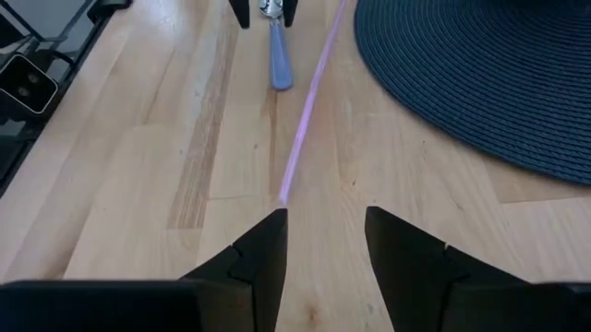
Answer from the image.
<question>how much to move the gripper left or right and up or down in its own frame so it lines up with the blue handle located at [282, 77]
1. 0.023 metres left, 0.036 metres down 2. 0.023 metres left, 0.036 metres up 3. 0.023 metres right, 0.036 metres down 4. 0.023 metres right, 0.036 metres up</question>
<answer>2</answer>
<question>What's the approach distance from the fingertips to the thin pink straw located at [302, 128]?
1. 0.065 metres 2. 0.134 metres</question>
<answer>2</answer>
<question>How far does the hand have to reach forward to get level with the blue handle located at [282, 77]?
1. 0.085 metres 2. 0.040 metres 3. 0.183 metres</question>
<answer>3</answer>
